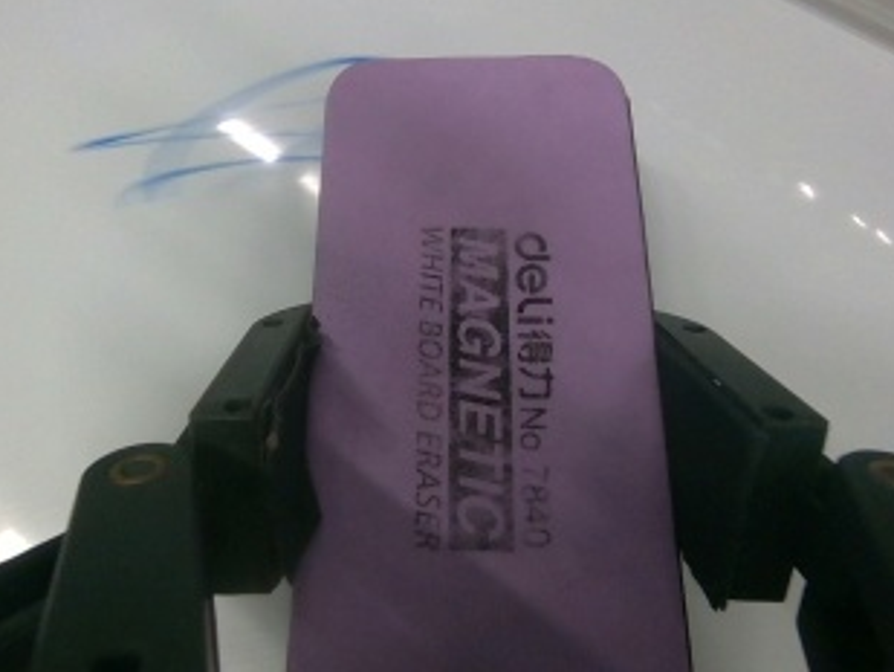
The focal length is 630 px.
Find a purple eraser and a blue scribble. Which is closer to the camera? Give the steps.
Purple eraser: pixel (493, 554), depth ~ 7.6 cm
Blue scribble: pixel (177, 137), depth ~ 13.4 cm
Depths: 7.6 < 13.4
Closer to the camera: purple eraser
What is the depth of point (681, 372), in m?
0.08
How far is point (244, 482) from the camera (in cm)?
6.8
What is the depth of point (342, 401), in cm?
8.2
